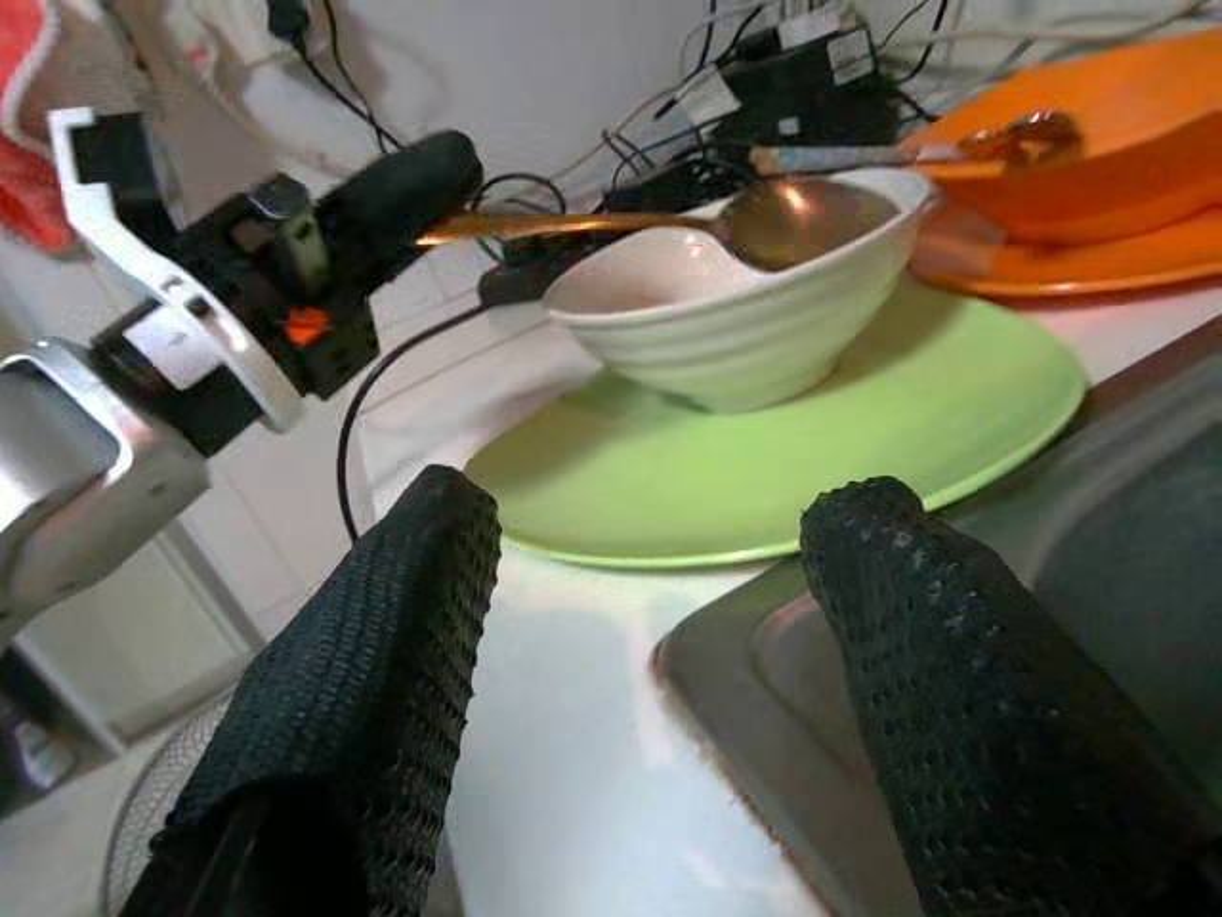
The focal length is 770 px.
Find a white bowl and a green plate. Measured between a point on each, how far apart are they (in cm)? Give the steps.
White bowl: pixel (718, 333), depth ≈ 25.6 cm
Green plate: pixel (951, 390), depth ≈ 27.0 cm
Offset in the image plane ≈ 8.7 cm
Depth offset = 27.0 - 25.6 = 1.4 cm
Straight-line distance = sqrt(offset in the image plane^2 + depth offset^2) = sqrt(8.7^2 + 1.4^2) = 8.8 cm
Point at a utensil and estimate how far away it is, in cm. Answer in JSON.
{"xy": [778, 224], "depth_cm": 33.7}
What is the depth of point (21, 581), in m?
0.204
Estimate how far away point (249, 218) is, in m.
0.230
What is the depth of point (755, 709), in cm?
18.0
